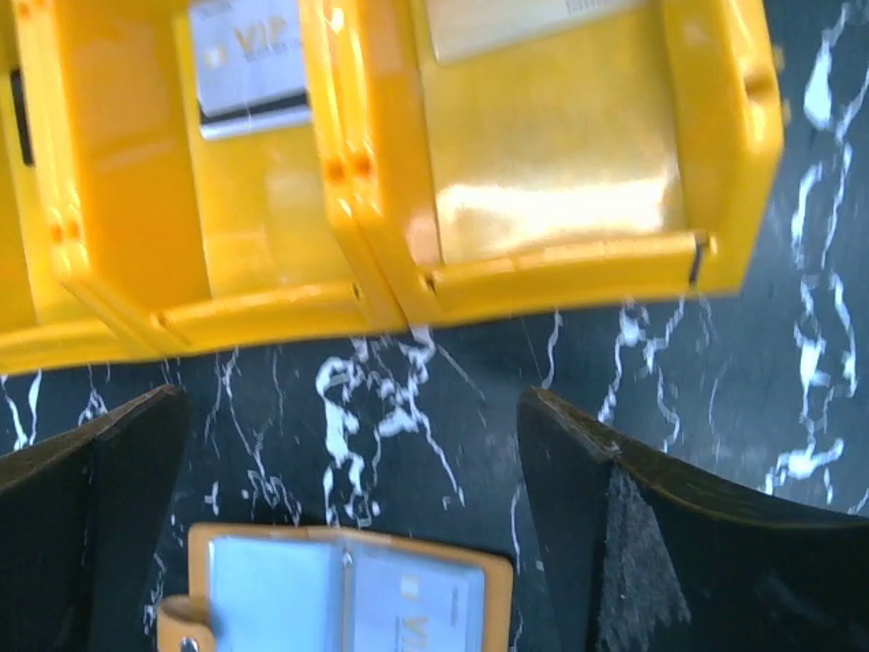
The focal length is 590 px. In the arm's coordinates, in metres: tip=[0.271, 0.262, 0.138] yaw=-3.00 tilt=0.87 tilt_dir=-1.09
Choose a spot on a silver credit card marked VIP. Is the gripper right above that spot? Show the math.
Silver credit card marked VIP: at (243, 27)
Where the gripper would land: (459, 351)
Gap right in the picture ≈ -0.102 m
Gap up in the picture ≈ 0.153 m
Picture right, in the arm's axes = (cos(yaw), sin(yaw)) = (cos(-3.00), sin(-3.00)) = (-0.990, -0.141)
Picture up, in the arm's axes = (-sin(yaw), cos(yaw)) = (0.141, -0.990)
Move = gap right × picture right + gap up × picture up = -0.102 × (-0.990, -0.141) + 0.153 × (0.141, -0.990) = (0.123, -0.137) m
Target = tip + move = (0.271, 0.262) + (0.123, -0.137) = (0.394, 0.125) m
Length of the move = √(0.123² + (-0.137)²) = 0.184 m
Lined up (within 0.02 m)? 0.184 ≥ 0.02, so no
